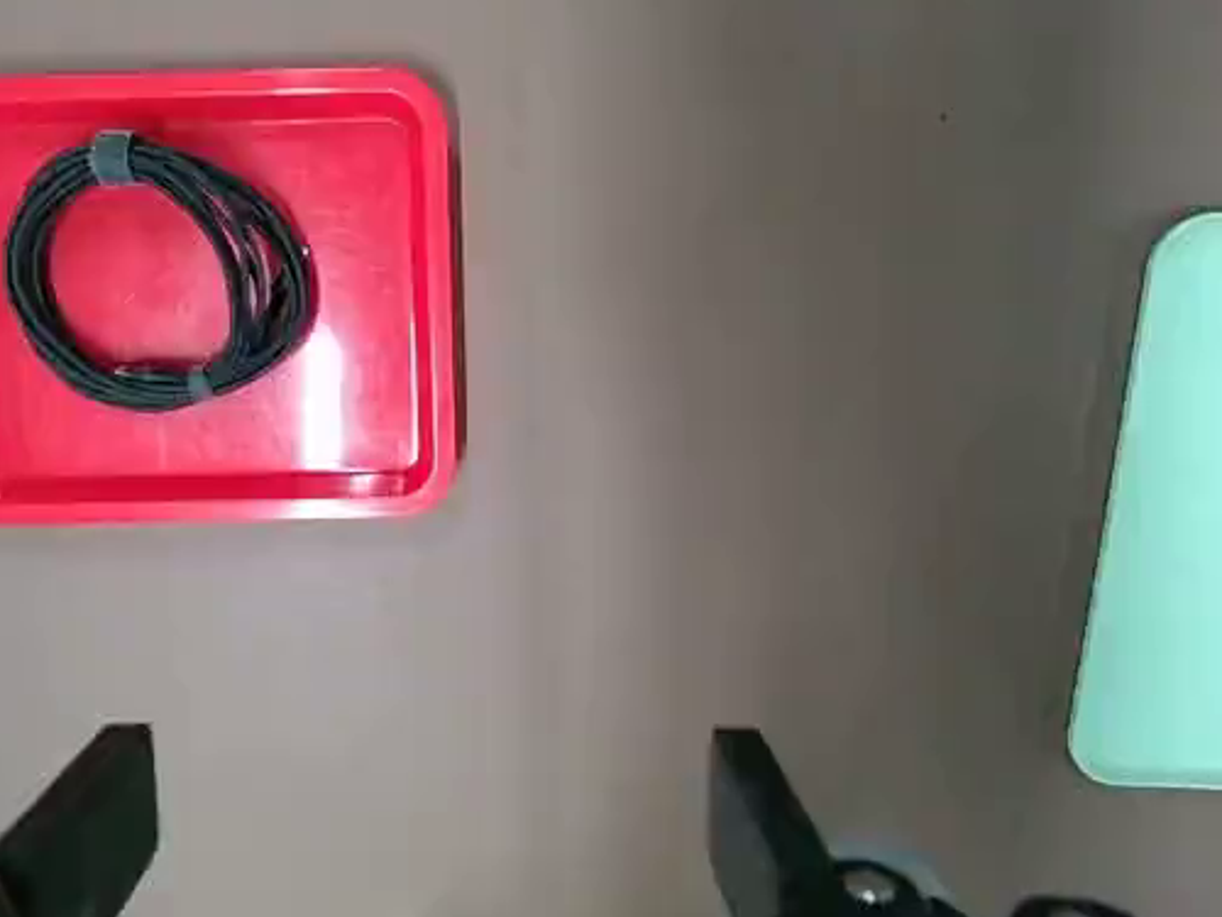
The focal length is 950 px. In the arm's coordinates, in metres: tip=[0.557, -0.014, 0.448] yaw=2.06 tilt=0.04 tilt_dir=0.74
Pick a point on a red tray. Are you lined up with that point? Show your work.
Red tray: at (387, 299)
Where the gripper would land: (482, 399)
Gap right in the image ≈ -0.057 m
Gap up in the image ≈ 0.062 m
Image right, in the arm's axes = (cos(yaw), sin(yaw)) = (cos(2.06), sin(2.06)) = (-0.470, 0.883)
Image up, in the arm's axes = (-sin(yaw), cos(yaw)) = (-0.883, -0.470)
Move = gap right * image right + gap up * image up = -0.057 * (-0.470, 0.883) + 0.062 * (-0.883, -0.470) = (-0.028, -0.079) m
Goal = tip + move = (0.557, -0.014) + (-0.028, -0.079) = (0.529, -0.093) m
Distance to move = sqrt((-0.028)^2 + (-0.079)^2) = 0.084 m
Lined up (within 0.02 m)? 0.084 >= 0.02, so no
